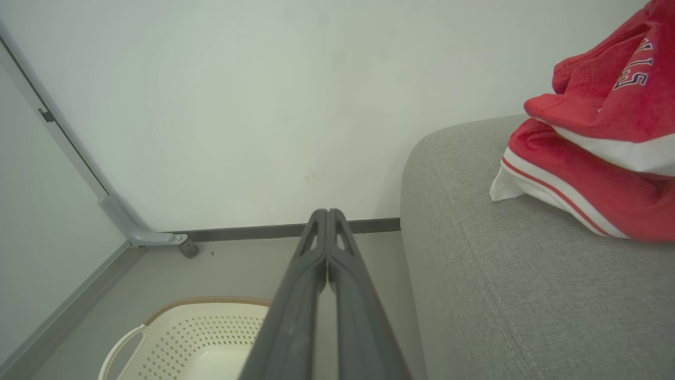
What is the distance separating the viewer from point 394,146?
609 millimetres

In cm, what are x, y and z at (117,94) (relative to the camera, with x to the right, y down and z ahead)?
(-54.1, -27.7, 60.4)

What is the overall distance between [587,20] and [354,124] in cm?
45.6

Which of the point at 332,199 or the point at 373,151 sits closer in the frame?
the point at 373,151

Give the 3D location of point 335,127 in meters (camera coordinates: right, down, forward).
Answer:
(-0.008, -0.188, 0.597)

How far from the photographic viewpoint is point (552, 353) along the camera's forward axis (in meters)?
0.176

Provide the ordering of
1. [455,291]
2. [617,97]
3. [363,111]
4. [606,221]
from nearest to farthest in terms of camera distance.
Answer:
[617,97], [606,221], [455,291], [363,111]

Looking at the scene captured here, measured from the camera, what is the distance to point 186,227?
2.794 ft

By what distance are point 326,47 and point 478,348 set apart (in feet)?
1.774

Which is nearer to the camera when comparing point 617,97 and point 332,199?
point 617,97

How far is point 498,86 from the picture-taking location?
0.508 metres

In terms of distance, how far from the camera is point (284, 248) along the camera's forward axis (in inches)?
30.94

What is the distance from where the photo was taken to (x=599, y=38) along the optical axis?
43.4 centimetres

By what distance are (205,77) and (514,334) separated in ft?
2.252

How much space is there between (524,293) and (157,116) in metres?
0.796

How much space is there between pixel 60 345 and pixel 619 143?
1105mm

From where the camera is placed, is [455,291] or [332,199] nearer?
[455,291]

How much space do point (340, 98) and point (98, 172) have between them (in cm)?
76.4

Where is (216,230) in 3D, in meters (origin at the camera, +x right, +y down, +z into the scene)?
(-0.404, 0.073, 0.843)

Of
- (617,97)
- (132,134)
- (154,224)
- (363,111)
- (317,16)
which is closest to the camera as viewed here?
(617,97)

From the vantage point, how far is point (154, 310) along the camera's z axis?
67.2 centimetres

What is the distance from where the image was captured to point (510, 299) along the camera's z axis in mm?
214

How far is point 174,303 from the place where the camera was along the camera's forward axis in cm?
49.4
